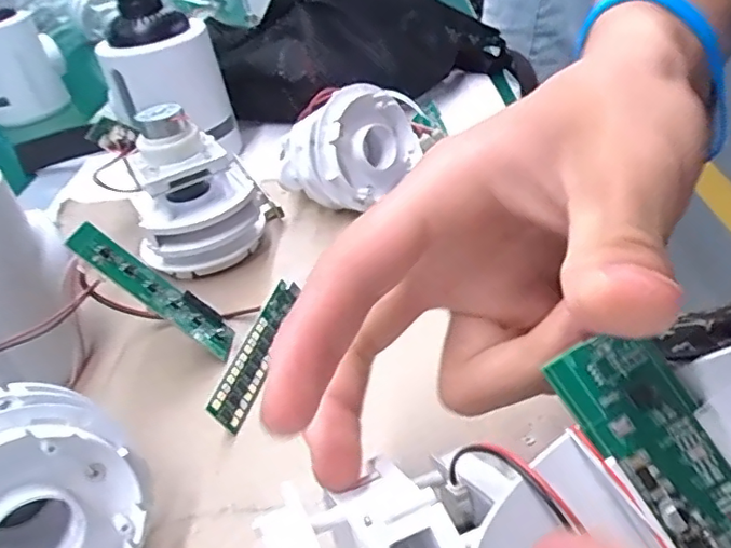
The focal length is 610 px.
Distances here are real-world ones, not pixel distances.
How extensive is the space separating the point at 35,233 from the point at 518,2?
77.5 centimetres

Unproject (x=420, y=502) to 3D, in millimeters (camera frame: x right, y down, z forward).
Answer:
(12, 48, 130)

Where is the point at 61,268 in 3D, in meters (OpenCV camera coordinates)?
(-0.132, -0.003, 0.267)

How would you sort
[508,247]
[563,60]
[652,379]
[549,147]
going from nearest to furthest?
[652,379] < [549,147] < [508,247] < [563,60]

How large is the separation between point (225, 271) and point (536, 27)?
2.224 feet

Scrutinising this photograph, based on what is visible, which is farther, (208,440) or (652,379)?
(208,440)

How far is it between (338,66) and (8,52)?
310 millimetres

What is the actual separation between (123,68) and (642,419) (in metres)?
0.38

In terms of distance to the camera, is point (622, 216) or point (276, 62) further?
point (276, 62)

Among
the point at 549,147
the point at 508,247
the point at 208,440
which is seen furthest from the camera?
the point at 208,440

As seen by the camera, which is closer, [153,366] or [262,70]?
[153,366]

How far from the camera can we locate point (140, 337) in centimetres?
29.7

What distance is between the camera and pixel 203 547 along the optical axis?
202mm

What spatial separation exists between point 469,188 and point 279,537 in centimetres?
9.7

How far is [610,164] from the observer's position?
5.35 inches

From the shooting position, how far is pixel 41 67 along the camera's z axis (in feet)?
1.92

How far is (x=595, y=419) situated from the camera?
126 millimetres

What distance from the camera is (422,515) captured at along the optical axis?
5.02 inches

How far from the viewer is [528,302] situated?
177 mm

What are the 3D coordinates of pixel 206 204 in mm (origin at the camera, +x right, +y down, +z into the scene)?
(-85, -37, 330)

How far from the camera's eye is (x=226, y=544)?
20.2 cm

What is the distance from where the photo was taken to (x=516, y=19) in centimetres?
85.7
